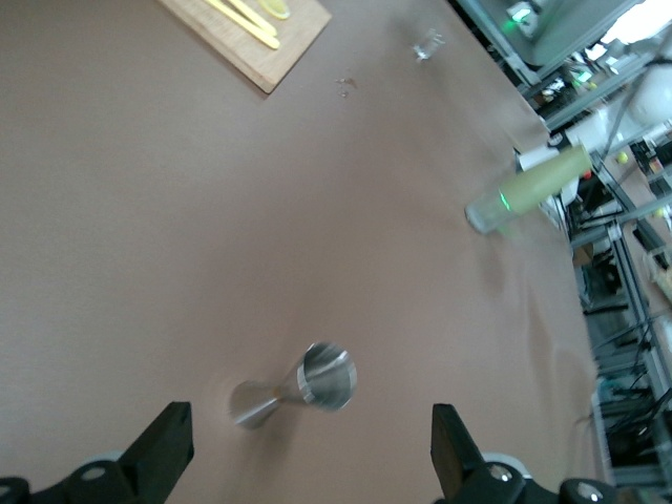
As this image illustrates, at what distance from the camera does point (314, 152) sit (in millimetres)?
584

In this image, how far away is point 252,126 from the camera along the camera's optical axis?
0.522 metres

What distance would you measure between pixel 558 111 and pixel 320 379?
1.906 meters

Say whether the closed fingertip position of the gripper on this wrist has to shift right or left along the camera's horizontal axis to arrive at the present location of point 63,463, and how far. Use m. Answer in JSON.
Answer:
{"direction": "left", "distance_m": 0.170}

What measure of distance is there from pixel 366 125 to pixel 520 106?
116.0cm

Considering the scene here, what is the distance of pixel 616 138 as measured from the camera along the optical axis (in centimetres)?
103.1

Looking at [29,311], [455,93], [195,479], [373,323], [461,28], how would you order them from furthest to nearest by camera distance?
[461,28]
[455,93]
[373,323]
[195,479]
[29,311]

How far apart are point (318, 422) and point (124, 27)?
0.481 meters

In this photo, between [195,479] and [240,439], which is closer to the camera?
[195,479]

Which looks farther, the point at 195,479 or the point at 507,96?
the point at 507,96

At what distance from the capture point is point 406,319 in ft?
1.828

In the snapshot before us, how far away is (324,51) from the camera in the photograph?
0.740m

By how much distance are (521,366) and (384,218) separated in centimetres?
35.7

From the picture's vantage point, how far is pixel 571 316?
3.160ft

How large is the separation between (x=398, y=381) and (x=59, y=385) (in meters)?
0.348

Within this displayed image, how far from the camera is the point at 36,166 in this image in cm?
33.2

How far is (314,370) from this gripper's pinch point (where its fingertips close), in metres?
0.133

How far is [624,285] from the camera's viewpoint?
5.501 feet

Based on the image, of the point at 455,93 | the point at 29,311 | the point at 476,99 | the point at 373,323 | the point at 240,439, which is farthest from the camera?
the point at 476,99

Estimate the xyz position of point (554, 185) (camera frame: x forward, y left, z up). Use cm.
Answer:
(71.3, -38.0, 12.5)

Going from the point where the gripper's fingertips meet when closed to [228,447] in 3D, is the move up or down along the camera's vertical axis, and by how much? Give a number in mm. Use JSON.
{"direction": "down", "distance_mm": 96}

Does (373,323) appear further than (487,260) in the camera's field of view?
No

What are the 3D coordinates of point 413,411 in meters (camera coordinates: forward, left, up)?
(0.488, -0.089, -0.186)

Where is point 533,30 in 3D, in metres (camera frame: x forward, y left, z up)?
(2.512, -1.212, 1.405)

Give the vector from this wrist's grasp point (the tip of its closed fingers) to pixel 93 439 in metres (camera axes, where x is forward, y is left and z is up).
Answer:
(0.114, 0.159, -0.064)

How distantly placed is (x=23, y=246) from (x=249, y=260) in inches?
7.52

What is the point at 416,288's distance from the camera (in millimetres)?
601
